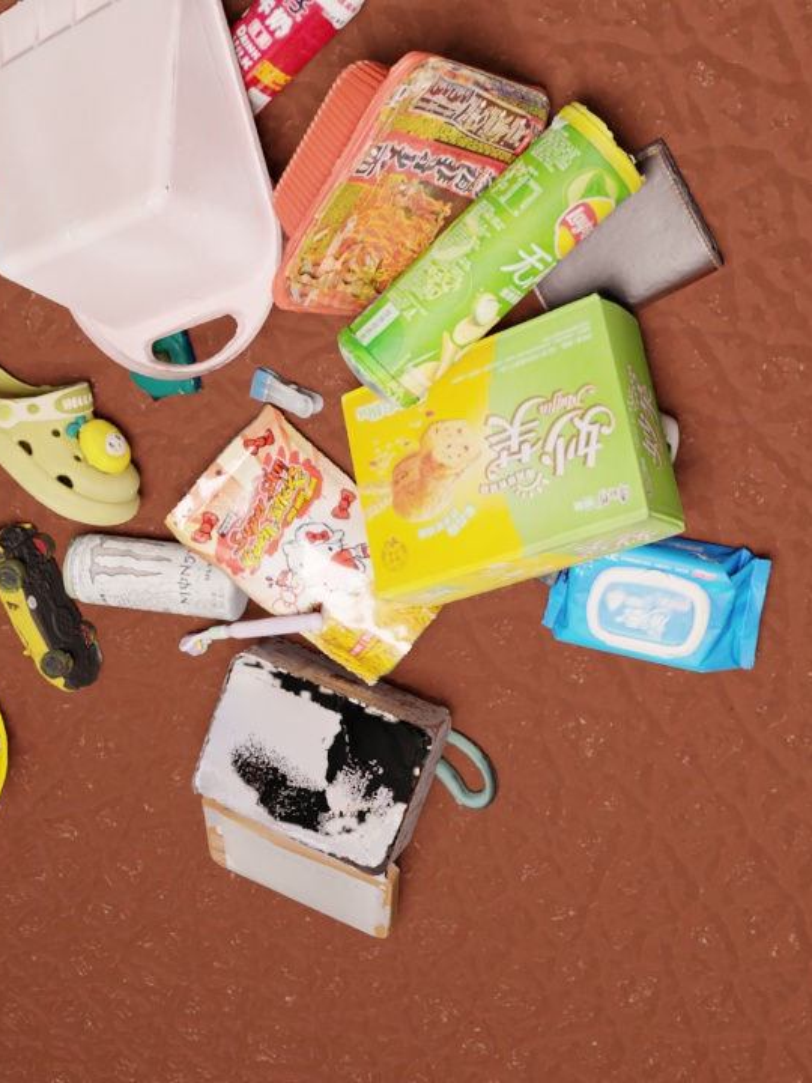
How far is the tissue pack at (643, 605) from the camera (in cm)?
101.5
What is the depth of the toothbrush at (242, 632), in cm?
109.2
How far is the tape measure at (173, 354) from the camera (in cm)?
106.9
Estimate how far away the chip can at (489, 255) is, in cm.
90.6
